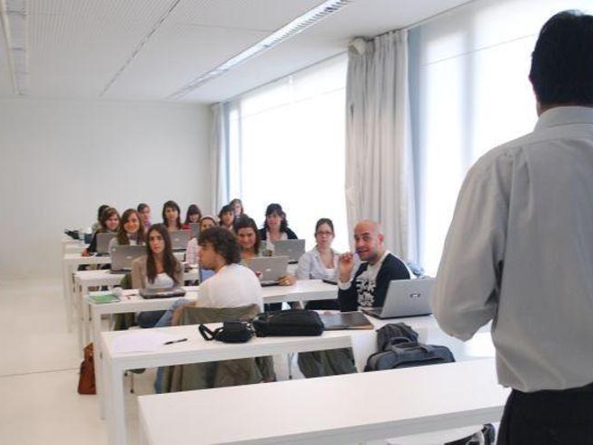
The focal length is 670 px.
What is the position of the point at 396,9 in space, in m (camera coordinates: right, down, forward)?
(0.80, -1.71, 5.32)

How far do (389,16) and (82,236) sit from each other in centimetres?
559

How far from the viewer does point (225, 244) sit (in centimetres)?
386

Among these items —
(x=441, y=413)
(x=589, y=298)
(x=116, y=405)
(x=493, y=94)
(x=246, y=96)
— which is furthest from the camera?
(x=246, y=96)

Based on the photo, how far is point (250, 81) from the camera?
366 inches

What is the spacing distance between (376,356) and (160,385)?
156 centimetres

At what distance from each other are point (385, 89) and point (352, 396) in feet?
15.0

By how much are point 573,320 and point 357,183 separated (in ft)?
18.3

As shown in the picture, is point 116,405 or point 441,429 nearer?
point 441,429

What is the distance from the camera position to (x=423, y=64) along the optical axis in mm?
6004

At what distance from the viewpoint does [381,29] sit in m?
6.05

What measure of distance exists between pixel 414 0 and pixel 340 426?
13.1ft

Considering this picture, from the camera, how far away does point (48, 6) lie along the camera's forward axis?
16.6 ft

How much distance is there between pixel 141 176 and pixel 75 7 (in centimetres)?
692

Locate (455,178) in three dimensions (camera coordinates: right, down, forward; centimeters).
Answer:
(136, -38, 565)

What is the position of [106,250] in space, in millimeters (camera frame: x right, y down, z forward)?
(-2054, 302, 7359)

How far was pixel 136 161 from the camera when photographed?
38.9 ft

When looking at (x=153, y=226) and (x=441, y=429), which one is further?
(x=153, y=226)

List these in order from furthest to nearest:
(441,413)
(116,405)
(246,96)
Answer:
(246,96) > (116,405) > (441,413)

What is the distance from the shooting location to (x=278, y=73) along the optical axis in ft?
28.4

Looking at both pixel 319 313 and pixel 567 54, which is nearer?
pixel 567 54

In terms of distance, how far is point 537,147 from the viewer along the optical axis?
1.23m

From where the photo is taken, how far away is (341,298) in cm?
428
